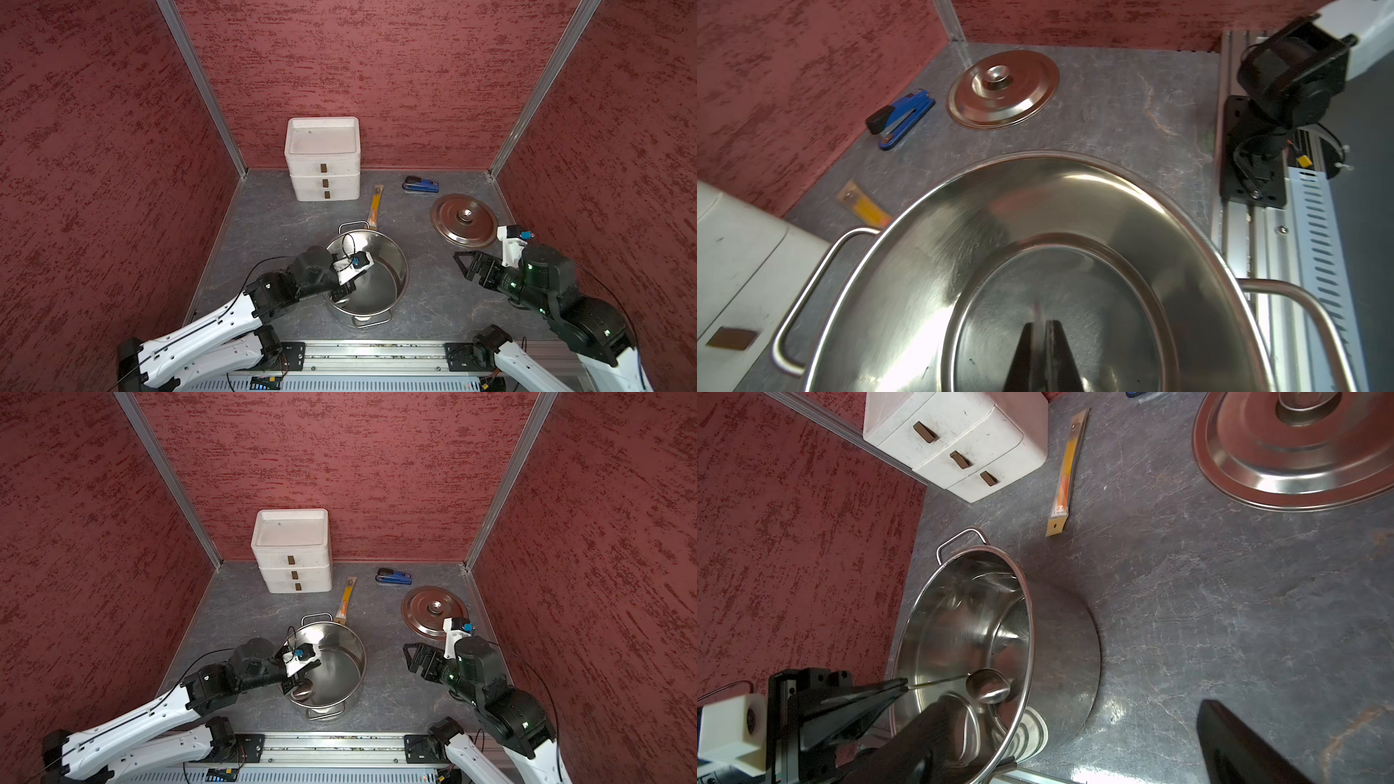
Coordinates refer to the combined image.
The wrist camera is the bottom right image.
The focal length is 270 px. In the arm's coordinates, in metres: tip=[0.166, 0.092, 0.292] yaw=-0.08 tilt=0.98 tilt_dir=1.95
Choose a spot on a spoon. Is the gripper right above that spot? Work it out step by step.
Spoon: pixel (987, 687)
Going straight down, the gripper lands at: (1205, 693)
Error right in the picture ~ -0.310 m
Error up in the picture ~ 0.001 m
Picture right, in the arm's axes = (cos(yaw), sin(yaw)) = (cos(-0.08), sin(-0.08)) = (0.997, -0.080)
Picture up, in the arm's axes = (-sin(yaw), cos(yaw)) = (0.080, 0.997)
Move = error right * picture right + error up * picture up = -0.310 * (0.997, -0.080) + 0.001 * (0.080, 0.997) = (-0.309, 0.026) m
New position = tip + move = (0.166, 0.092) + (-0.309, 0.026) = (-0.143, 0.118) m
Length of the move = sqrt((-0.309)**2 + 0.026**2) = 0.310 m
Lined up (within 0.02 m)? 0.310 >= 0.02, so no
